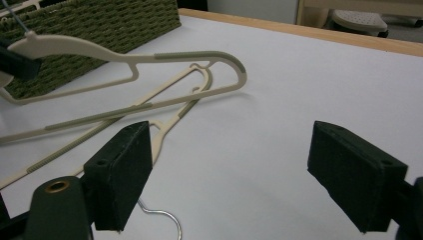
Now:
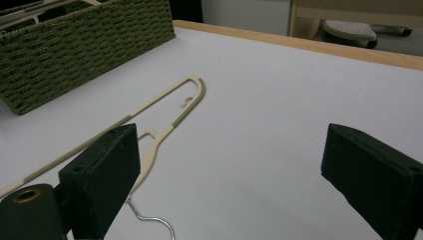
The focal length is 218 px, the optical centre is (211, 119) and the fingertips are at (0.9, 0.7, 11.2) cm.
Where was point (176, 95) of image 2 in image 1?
[182, 85]
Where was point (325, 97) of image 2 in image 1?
[337, 87]
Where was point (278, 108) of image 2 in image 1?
[287, 98]
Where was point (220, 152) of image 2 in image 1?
[228, 144]
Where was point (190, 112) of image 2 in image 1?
[196, 102]
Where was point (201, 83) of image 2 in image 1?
[207, 73]
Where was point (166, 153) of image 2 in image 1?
[172, 144]
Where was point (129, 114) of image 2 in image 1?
[134, 104]
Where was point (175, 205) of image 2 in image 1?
[181, 198]
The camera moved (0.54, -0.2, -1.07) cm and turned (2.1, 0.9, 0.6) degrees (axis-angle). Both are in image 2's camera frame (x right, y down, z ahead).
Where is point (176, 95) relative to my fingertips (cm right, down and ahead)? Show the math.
In image 1: (182, 85)
Lens distortion: small
Without the rotation = (182, 85) rotated by (-2.1, -0.9, -0.6) degrees = (178, 93)
Shift in x = 178 − 176 = 2 px, too small to triangulate
Estimated depth ≈ 35.8 cm
Right of the camera = (x − centre x) × depth / focal length = (176 − 211) × 35.8 / 218 = -5.7 cm
Down from the camera = (y − centre y) × depth / focal length = (95 − 119) × 35.8 / 218 = -3.9 cm
Offset = (right, down, depth) − fingertips = (-5.7, -3.9, 35.8) − (0.9, 0.7, 11.2) = (-6.6, -4.6, 24.6) cm
Is that point where the fingertips would close? no
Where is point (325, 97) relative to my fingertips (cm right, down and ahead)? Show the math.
In image 1: (337, 87)
Lens distortion: small
Without the rotation = (337, 87) rotated by (-2.1, -0.9, -0.6) degrees = (332, 94)
Shift in x = 332 − 325 = 7 px, too small to triangulate
Estimated depth ≈ 30.7 cm
Right of the camera ≈ 16.3 cm
Down from the camera ≈ -3.2 cm
Offset = (right, down, depth) − fingertips = (16.3, -3.2, 30.7) − (0.9, 0.7, 11.2) = (15.4, -3.9, 19.5) cm
Is that point where the fingertips would close? no
